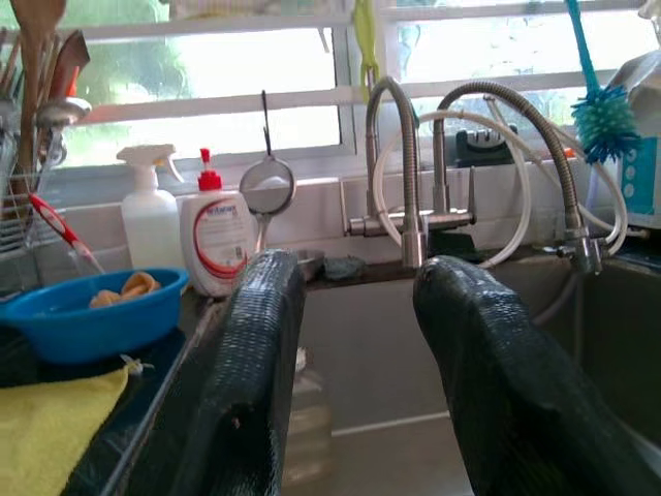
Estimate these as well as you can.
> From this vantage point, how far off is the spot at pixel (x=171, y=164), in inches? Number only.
21.2
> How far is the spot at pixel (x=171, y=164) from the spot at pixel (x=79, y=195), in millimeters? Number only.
197
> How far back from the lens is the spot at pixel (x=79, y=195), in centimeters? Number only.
62.8
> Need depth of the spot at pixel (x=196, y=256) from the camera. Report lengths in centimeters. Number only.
52.4
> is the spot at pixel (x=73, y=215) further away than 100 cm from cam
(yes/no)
no
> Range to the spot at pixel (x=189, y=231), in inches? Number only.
20.5
